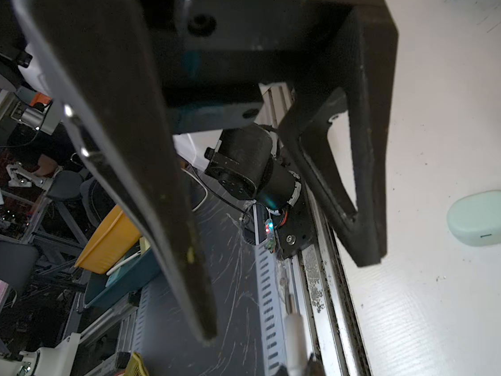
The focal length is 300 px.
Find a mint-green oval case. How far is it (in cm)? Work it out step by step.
Position in the image: (486, 217)
Edge pixels: (481, 192), (492, 244)
Span in pixels = √((492 − 481)² + (244 − 192)²) = 53 px
Actual span ≈ 4.4 cm
Distance = focal length × actual span / span in pixels = 300 × 4.4 / 53 = 24.9 cm
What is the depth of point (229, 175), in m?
0.377
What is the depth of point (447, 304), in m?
0.269
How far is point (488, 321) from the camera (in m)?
0.244
